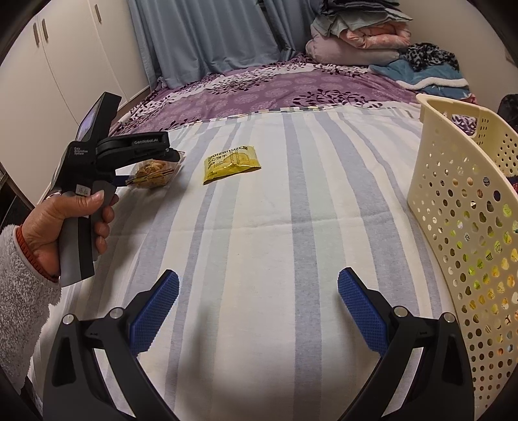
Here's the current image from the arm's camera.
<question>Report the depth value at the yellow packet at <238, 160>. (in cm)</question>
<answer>The depth is 24.5 centimetres.</answer>
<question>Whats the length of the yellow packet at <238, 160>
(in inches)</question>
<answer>Estimated 2.8 inches.</answer>
